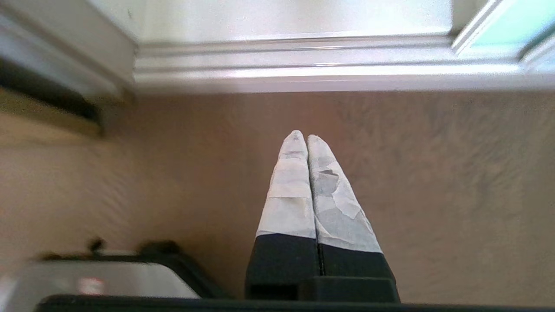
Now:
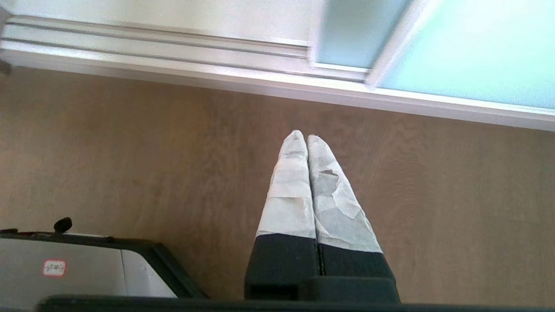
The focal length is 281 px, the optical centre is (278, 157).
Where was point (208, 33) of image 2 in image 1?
[339, 34]
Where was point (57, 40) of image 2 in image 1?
[187, 64]
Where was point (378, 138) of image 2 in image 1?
[530, 118]
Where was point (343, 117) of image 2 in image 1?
[487, 101]
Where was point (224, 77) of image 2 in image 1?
[362, 77]
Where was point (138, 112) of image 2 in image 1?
[268, 125]
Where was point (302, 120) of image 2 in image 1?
[443, 110]
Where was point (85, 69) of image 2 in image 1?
[209, 89]
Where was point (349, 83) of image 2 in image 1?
[501, 64]
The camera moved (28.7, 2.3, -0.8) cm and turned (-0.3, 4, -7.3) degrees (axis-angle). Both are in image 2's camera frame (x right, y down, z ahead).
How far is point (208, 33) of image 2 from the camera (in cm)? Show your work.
In image 1: (339, 34)
Lens distortion: small
Without the rotation = (339, 34) rotated by (0.3, -4, 7.3) degrees = (334, 41)
Disparity in x = 334 - 208 = 126 px
Pixels from centre = 334 - 278 = 56 px
Depth = (focal length * move right - pixels from centre * move ahead) / disparity = (281 * 28.7 - 56 * (-0.8)) / 126 = (8064.7 - (-44.8)) / 126 = 8109.5 / 126 = 64.4 cm
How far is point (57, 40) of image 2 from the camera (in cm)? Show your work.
In image 1: (187, 64)
Lens distortion: small
Without the rotation = (187, 64) rotated by (0.3, -4, 7.3) degrees = (178, 48)
Disparity in x = 178 - 57 = 121 px
Pixels from centre = 178 - 278 = -100 px
Depth = (focal length * move right - pixels from centre * move ahead) / disparity = (281 * 28.7 - (-100) * (-0.8)) / 121 = (8064.7 - 80) / 121 = 7984.7 / 121 = 66.0 cm
